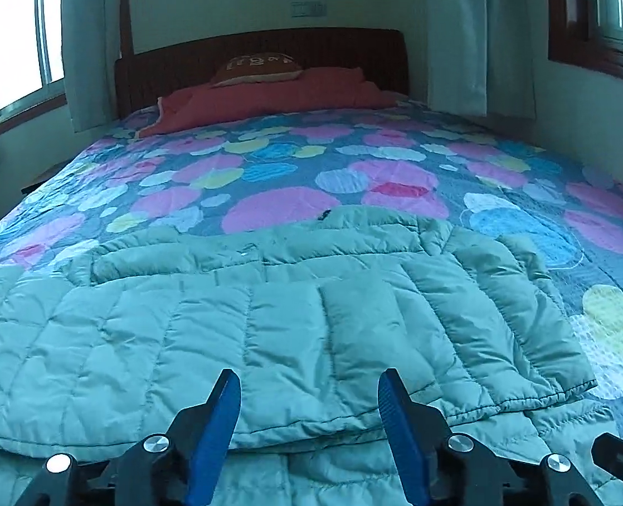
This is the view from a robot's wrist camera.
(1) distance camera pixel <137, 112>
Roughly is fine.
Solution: 146 centimetres
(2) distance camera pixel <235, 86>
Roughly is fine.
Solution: 120 centimetres
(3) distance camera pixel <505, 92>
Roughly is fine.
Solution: 76 centimetres
